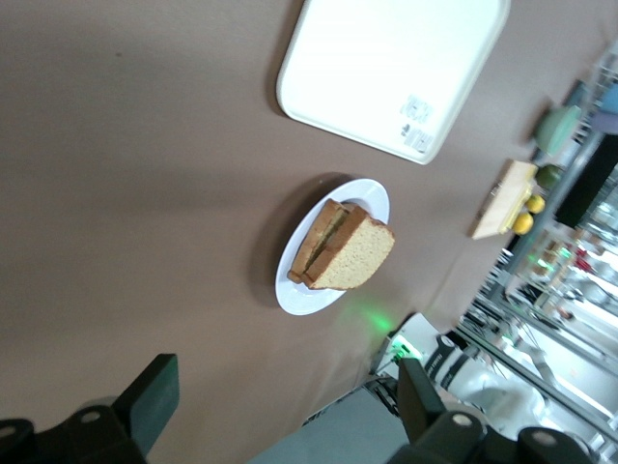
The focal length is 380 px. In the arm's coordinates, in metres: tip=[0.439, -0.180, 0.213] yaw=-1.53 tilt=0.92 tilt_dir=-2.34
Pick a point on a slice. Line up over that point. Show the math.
Slice: at (361, 244)
Going straight down, the gripper lands at: (104, 183)
Error right in the image ≈ 0.235 m
Error up in the image ≈ -0.160 m
Image right, in the arm's axes = (cos(yaw), sin(yaw)) = (cos(-1.53), sin(-1.53)) = (0.041, -0.999)
Image up, in the arm's axes = (-sin(yaw), cos(yaw)) = (0.999, 0.041)
Move = error right × image right + error up × image up = 0.235 × (0.041, -0.999) + (-0.160) × (0.999, 0.041) = (-0.150, -0.241) m
Target = tip + move = (0.439, -0.180) + (-0.150, -0.241) = (0.289, -0.421) m
Distance to move = √((-0.150)² + (-0.241)²) = 0.284 m
Lined up before the move (within 0.02 m)? 0.284 ≥ 0.02, so no
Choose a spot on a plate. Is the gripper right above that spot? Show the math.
Plate: at (296, 300)
Going straight down, the gripper lands at: (104, 183)
Error right in the image ≈ 0.163 m
Error up in the image ≈ -0.251 m
Image right, in the arm's axes = (cos(yaw), sin(yaw)) = (cos(-1.53), sin(-1.53)) = (0.041, -0.999)
Image up, in the arm's axes = (-sin(yaw), cos(yaw)) = (0.999, 0.041)
Move = error right × image right + error up × image up = 0.163 × (0.041, -0.999) + (-0.251) × (0.999, 0.041) = (-0.244, -0.173) m
Target = tip + move = (0.439, -0.180) + (-0.244, -0.173) = (0.195, -0.353) m
Distance to move = √((-0.244)² + (-0.173)²) = 0.299 m
Lined up (within 0.02 m)? 0.299 ≥ 0.02, so no
